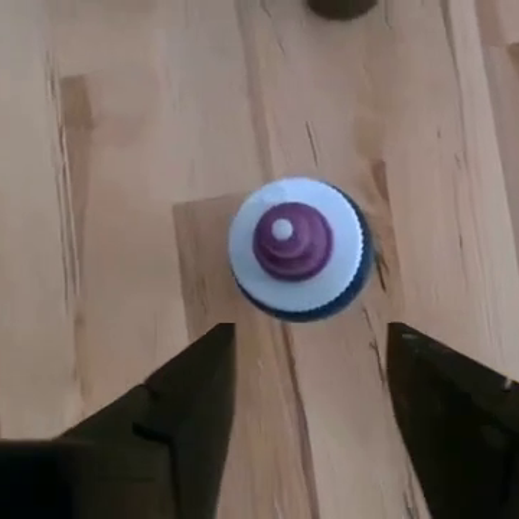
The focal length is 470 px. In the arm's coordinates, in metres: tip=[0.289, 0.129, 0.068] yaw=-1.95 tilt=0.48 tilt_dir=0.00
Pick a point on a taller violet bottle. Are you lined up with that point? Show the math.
Taller violet bottle: at (297, 248)
Where the gripper would land: (334, 324)
Gap right in the picture ≈ -0.001 m
Gap up in the picture ≈ 0.019 m
Picture right, in the arm's axes = (cos(yaw), sin(yaw)) = (cos(-1.95), sin(-1.95)) = (-0.370, -0.929)
Picture up, in the arm's axes = (-sin(yaw), cos(yaw)) = (0.929, -0.370)
Move = gap right × picture right + gap up × picture up = -0.001 × (-0.370, -0.929) + 0.019 × (0.929, -0.370) = (0.018, -0.006) m
Target = tip + move = (0.289, 0.129) + (0.018, -0.006) = (0.307, 0.123) m
Length of the move = √(0.018² + (-0.006)²) = 0.019 m
Lined up (within 0.02 m)? 0.019 < 0.02, so yes
